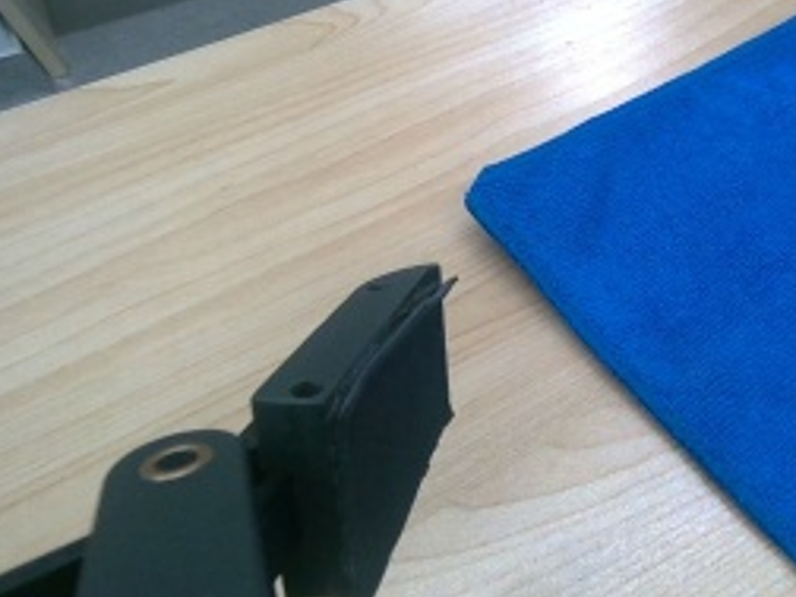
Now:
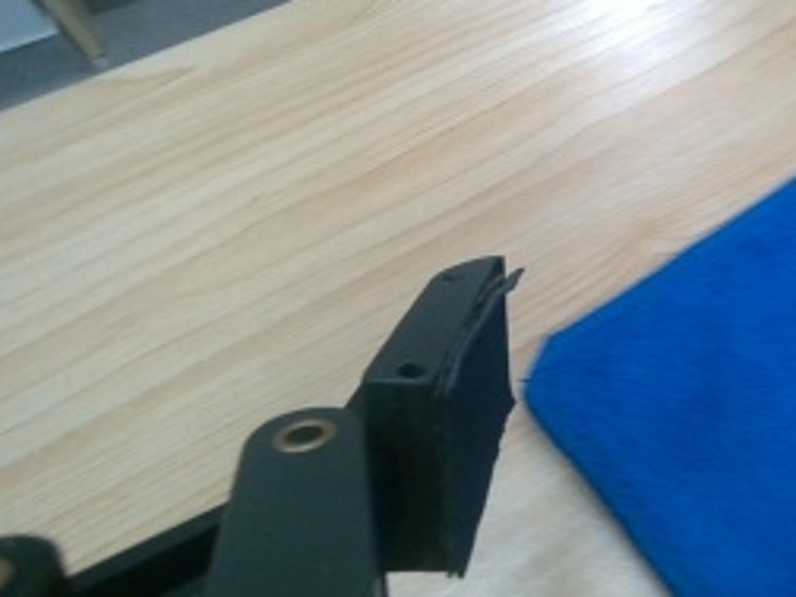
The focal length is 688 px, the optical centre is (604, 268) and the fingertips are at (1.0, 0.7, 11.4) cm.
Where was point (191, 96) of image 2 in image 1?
[169, 103]
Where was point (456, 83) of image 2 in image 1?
[401, 99]
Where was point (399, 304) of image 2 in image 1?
[342, 273]
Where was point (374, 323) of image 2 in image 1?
[319, 288]
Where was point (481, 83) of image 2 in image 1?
[423, 99]
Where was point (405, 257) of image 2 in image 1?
[349, 236]
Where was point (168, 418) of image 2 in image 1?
[144, 358]
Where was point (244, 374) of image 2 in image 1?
[210, 325]
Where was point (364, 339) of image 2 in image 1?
[310, 300]
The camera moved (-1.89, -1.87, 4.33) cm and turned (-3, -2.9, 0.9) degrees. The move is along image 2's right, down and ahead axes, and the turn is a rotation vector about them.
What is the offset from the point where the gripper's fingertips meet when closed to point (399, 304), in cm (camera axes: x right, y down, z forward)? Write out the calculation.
In image 1: (342, 273)
Lens distortion: small
Without the rotation = (342, 273) rotated by (3, 2.9, -0.9) degrees = (381, 241)
Disparity in y = 241 - 304 = -63 px
Pixels from centre = 241 - 268 = -27 px
Depth = (focal length · move down - pixels from centre · move ahead) / disparity = (688 · (-1.87) - (-27) · 4.33) / (-63) = (-1286.56 - (-116.91)) / (-63) = -1169.65 / (-63) = 18.6 cm
Right of the camera = (x - centre x) · depth / focal length = (399 - 604) · 18.6 / 688 = -5.5 cm
Down from the camera = (y - centre y) · depth / focal length = (304 - 268) · 18.6 / 688 = 1.0 cm
From the fingertips = (right, down, depth) - fingertips = (-5.5, 1.0, 18.6) - (1.0, 0.7, 11.4) = (-6.5, 0.3, 7.2) cm
Would the fingertips close on that exact spot? no
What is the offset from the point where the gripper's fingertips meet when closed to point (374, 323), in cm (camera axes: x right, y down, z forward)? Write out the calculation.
In image 1: (319, 288)
Lens distortion: small
Without the rotation = (319, 288) rotated by (3, 2.9, -0.9) degrees = (359, 256)
Disparity in y = 256 - 323 = -67 px
Pixels from centre = 256 - 268 = -12 px
Depth = (focal length · move down - pixels from centre · move ahead) / disparity = (688 · (-1.87) - (-12) · 4.33) / (-67) = (-1286.56 - (-51.96)) / (-67) = -1234.6 / (-67) = 18.4 cm
Right of the camera = (x - centre x) · depth / focal length = (374 - 604) · 18.4 / 688 = -6.2 cm
Down from the camera = (y - centre y) · depth / focal length = (323 - 268) · 18.4 / 688 = 1.5 cm
From the fingertips = (right, down, depth) - fingertips = (-6.2, 1.5, 18.4) - (1.0, 0.7, 11.4) = (-7.2, 0.8, 7.0) cm
Would the fingertips close on that exact spot? no
